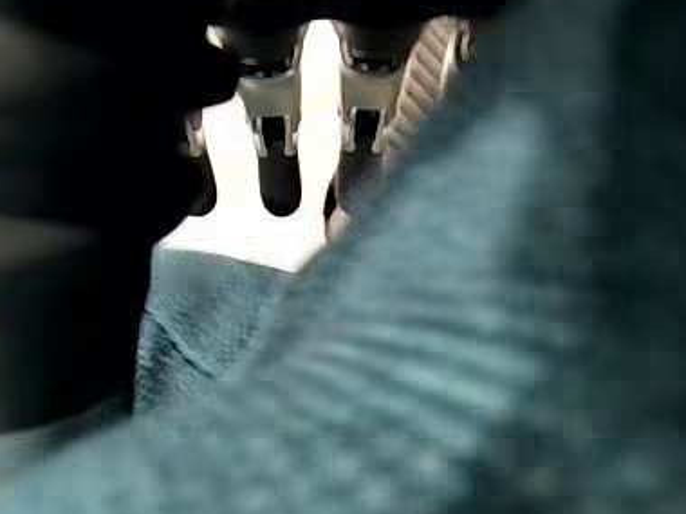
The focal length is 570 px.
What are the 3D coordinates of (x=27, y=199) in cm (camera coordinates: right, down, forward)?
(-3.1, -0.6, 5.3)

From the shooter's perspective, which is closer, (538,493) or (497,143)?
(538,493)

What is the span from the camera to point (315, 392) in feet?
0.163

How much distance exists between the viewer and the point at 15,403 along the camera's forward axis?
0.064 meters

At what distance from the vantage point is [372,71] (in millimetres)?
153

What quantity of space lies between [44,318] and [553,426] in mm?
52

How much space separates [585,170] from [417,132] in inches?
0.75

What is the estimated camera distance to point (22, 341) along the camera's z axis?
0.197ft

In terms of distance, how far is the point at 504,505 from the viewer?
4.1 centimetres

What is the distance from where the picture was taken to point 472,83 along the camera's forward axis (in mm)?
67

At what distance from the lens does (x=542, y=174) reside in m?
0.057

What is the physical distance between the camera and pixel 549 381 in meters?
0.046

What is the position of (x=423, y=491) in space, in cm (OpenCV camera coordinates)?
(0.6, 1.7, 4.2)

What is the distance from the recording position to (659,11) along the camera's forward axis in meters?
0.062

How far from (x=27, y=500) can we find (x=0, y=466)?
0.069 feet

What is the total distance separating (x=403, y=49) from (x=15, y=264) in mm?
114

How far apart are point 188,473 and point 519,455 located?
1.05 inches

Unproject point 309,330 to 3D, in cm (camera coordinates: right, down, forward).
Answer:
(-0.3, 0.8, 5.7)
